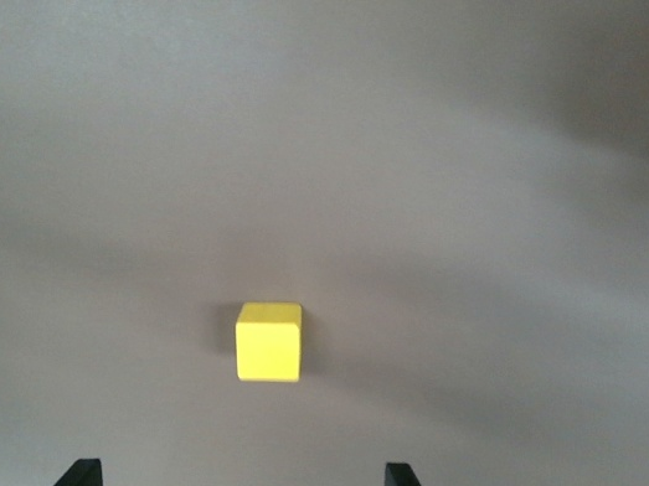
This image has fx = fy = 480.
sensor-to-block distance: 37 cm
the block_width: 5 cm
